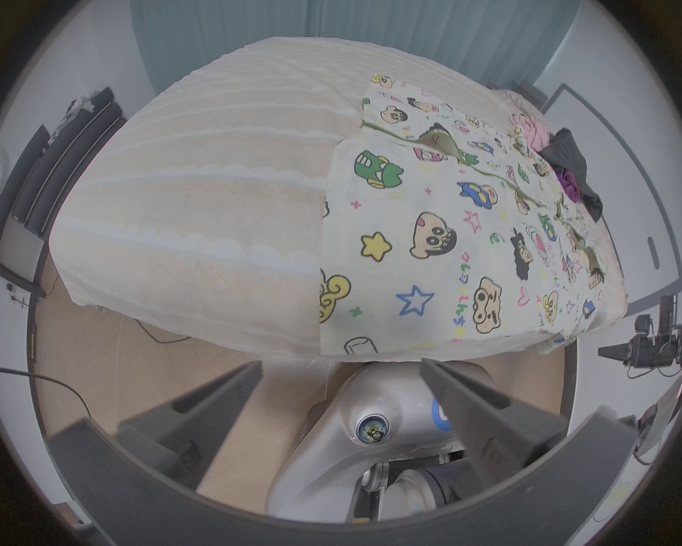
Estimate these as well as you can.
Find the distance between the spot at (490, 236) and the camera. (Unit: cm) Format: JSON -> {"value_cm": 15.1}
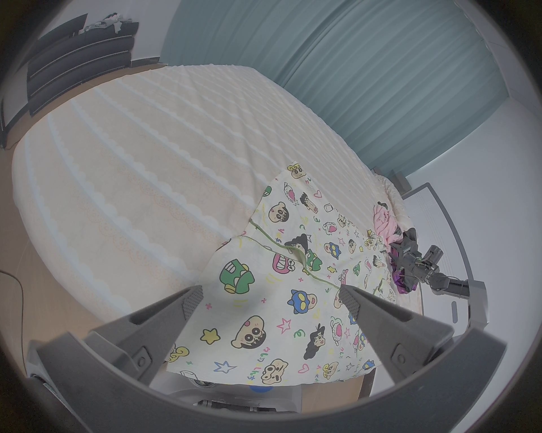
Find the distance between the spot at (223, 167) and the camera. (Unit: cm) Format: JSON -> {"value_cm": 26.5}
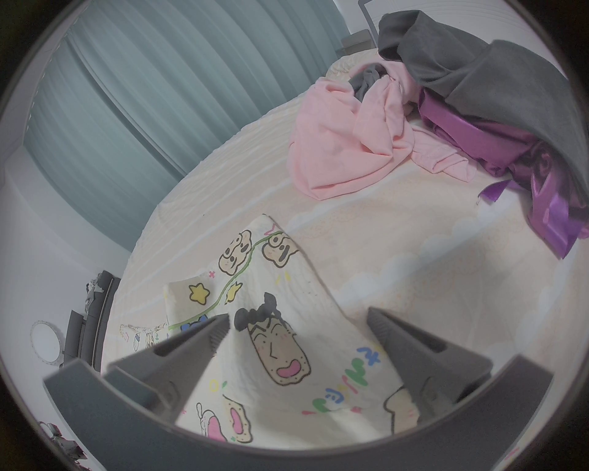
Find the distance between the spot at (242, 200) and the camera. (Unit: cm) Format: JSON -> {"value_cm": 23.2}
